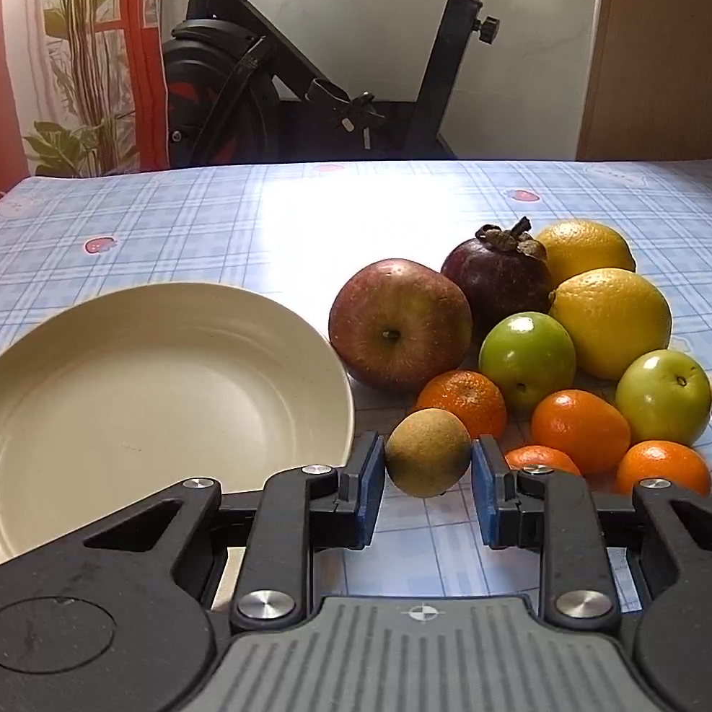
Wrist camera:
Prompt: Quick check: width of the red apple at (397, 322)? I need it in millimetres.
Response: I'd estimate 61 mm.

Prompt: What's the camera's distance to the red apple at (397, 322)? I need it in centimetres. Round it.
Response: I'd say 23 cm.

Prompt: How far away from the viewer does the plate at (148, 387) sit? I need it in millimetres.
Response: Roughly 241 mm.

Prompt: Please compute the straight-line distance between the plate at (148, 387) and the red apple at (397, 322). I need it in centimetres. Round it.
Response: Roughly 13 cm.

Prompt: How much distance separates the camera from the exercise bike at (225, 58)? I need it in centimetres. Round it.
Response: I'd estimate 103 cm.

